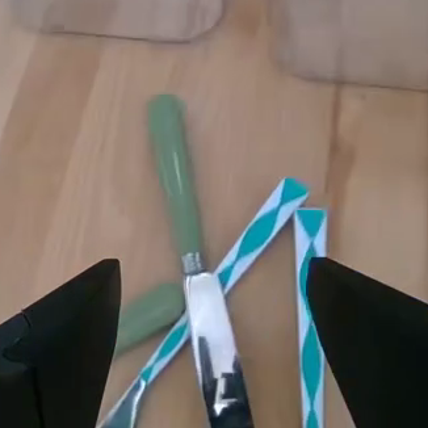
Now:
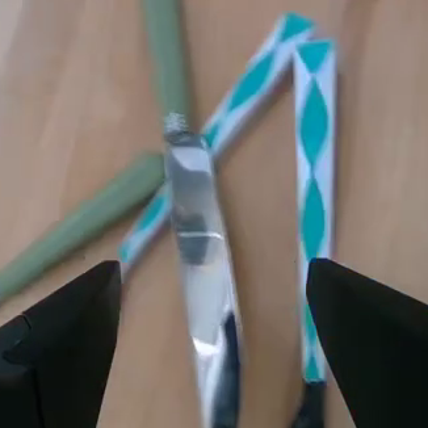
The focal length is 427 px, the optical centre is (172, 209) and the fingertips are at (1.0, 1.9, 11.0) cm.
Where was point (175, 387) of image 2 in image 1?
out of view
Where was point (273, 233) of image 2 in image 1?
[276, 366]
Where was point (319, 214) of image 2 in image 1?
[316, 355]
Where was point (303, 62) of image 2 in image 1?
[303, 227]
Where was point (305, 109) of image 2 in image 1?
[304, 266]
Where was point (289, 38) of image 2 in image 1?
[288, 202]
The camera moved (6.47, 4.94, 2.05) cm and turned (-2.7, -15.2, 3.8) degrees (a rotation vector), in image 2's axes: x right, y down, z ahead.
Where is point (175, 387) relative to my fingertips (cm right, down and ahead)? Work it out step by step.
In image 1: out of view, so can't triangulate
Depth: about 15.5 cm
Right of the camera = (x - centre x) * depth / focal length = (175 - 172) * 15.5 / 427 = 0.1 cm
Down from the camera = (y - centre y) * depth / focal length = (387 - 209) * 15.5 / 427 = 6.5 cm
Offset = (right, down, depth) - fingertips = (0.1, 6.5, 15.5) - (1.0, 1.9, 11.0) = (-0.9, 4.6, 4.5) cm
If I closed now, would that point be between the fingertips? no
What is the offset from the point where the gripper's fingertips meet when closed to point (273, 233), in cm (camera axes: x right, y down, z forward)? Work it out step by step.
In image 1: (276, 366)
Lens distortion: small
With the camera's turn undone = (276, 366) rotated by (2.7, 15.2, -3.8) degrees = (416, 348)
Disparity in x = 416 - 273 = 143 px
Pixels from centre = 416 - 172 = 244 px
Depth = (focal length * move right - pixels from centre * move ahead) / disparity = (427 * 6.47 - 244 * 2.05) / 143 = (2762.69 - 500.2) / 143 = 2262.49 / 143 = 15.8 cm
Right of the camera = (x - centre x) * depth / focal length = (273 - 172) * 15.8 / 427 = 3.7 cm
Down from the camera = (y - centre y) * depth / focal length = (233 - 209) * 15.8 / 427 = 0.9 cm
Offset = (right, down, depth) - fingertips = (3.7, 0.9, 15.8) - (1.0, 1.9, 11.0) = (2.7, -1.0, 4.8) cm
If I closed now, would that point be between the fingertips? no
